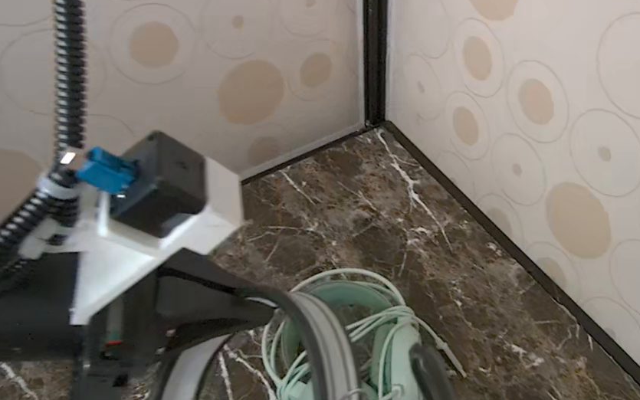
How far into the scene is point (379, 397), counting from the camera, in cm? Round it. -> 51 centimetres
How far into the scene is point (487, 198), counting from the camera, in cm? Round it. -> 78 centimetres
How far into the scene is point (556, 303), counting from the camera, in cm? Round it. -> 66 centimetres
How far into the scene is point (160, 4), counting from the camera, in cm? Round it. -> 70 centimetres
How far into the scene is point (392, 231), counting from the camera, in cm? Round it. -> 76 centimetres
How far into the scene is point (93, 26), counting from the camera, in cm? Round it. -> 68 centimetres
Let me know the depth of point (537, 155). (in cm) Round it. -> 65 centimetres
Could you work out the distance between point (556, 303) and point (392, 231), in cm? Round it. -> 25 centimetres
